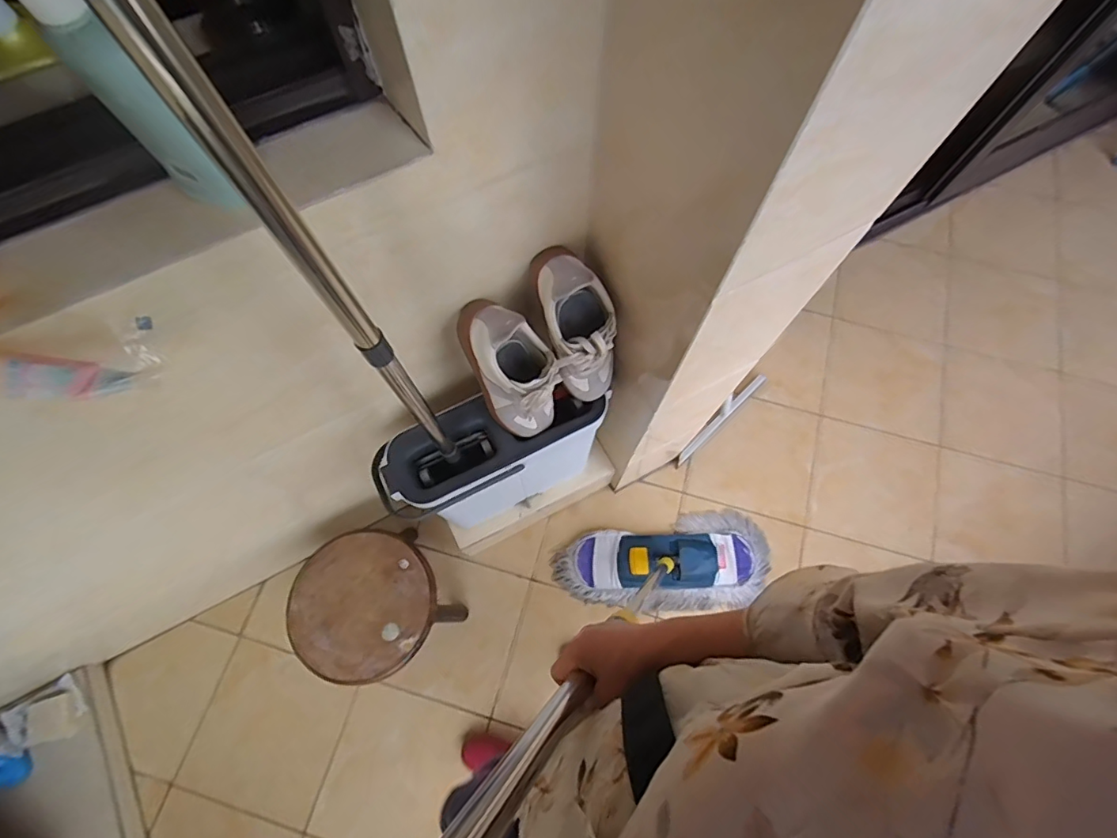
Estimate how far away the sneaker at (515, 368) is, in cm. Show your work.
Edge pixels: (476, 299), (535, 435)
Real span across the view ≈ 20.3 cm
Span in pixels = √((535 - 476)² + (435 - 299)²) = 148 px
Focal length ≈ 520 px
Depth = focal length · real span / span in pixels = 520 · 20.3 / 148 = 71.3 cm
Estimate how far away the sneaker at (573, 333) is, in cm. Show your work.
Edge pixels: (556, 245), (603, 395)
Real span across the view ≈ 21.0 cm
Span in pixels = √((603 - 556)² + (395 - 245)²) = 157 px
Depth = focal length · real span / span in pixels = 520 · 21.0 / 157 = 69.6 cm
